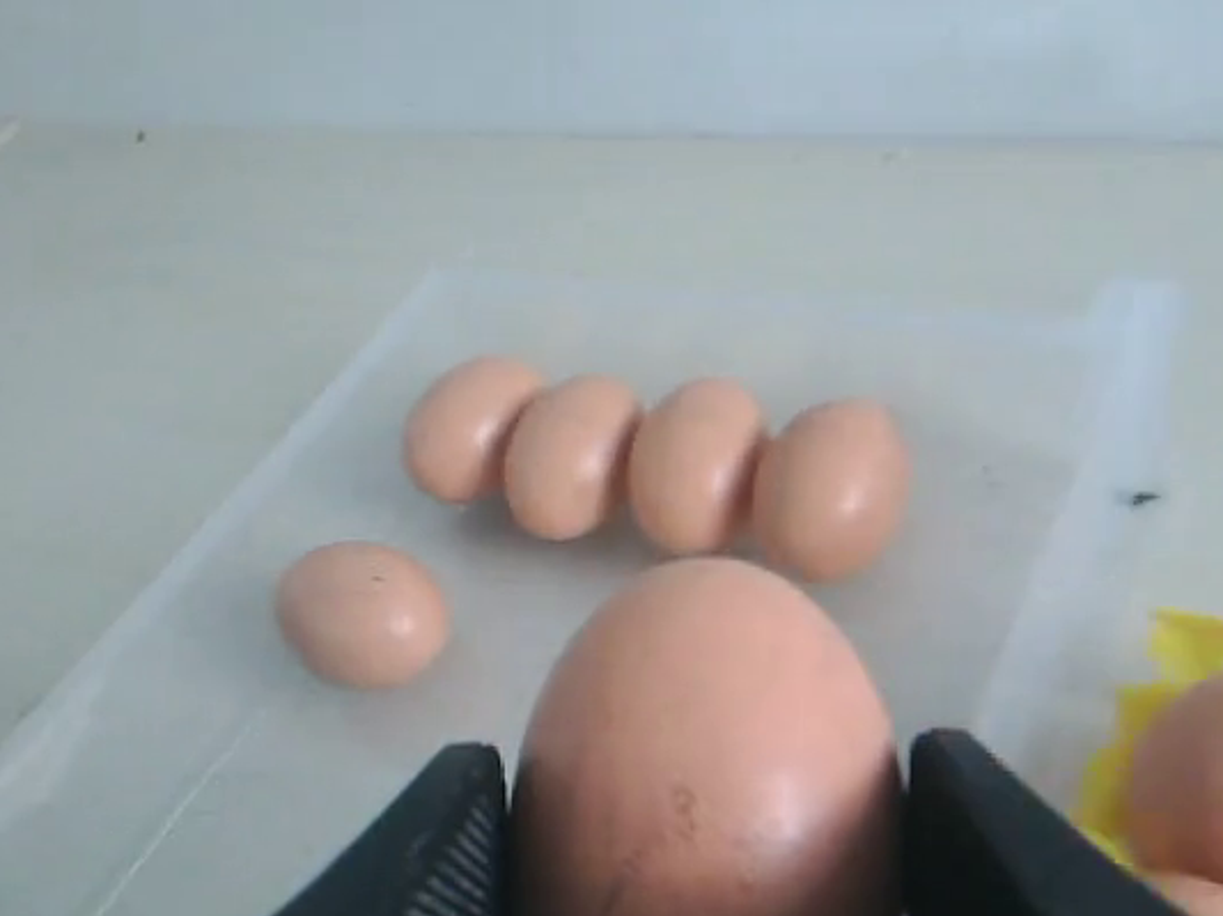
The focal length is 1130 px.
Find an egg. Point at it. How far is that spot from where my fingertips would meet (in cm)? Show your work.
Where the fingertips would meet: at (704, 823), depth ≈ 12.0 cm
Egg: at (705, 809), depth ≈ 9.6 cm
Ahead = object depth - fingertip depth = 9.6 - 12.0 = -2.4 cm
Right of the fingertips ≈ 0.0 cm
Down from the fingertips ≈ -0.8 cm
Straight-line distance = √(ahead² + right² + down²) = √((-2.4)² + 0.0² + (-0.8)²) = 2.5 cm
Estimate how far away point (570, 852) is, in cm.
9.9
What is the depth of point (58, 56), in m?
0.684
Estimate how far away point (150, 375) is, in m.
0.506
